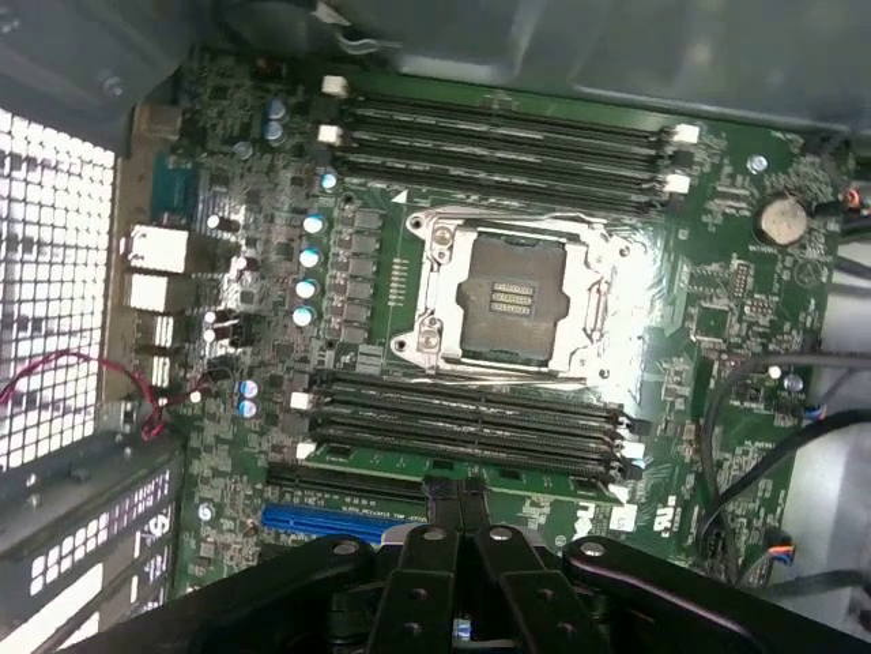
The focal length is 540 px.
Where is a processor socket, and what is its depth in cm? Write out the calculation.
Pixel: (515, 286)
Endpoints: (420, 288), (607, 299)
Apparent size = sqrt((607 - 420)^2 + (299 - 288)^2) = 187 px
Real size: about 8.4 cm
Depth = focal length * real size / apparent size = 540 * 8.4 / 187 = 24.3 cm
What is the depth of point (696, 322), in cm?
24.4
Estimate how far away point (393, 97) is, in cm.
23.5
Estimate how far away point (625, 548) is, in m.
0.103
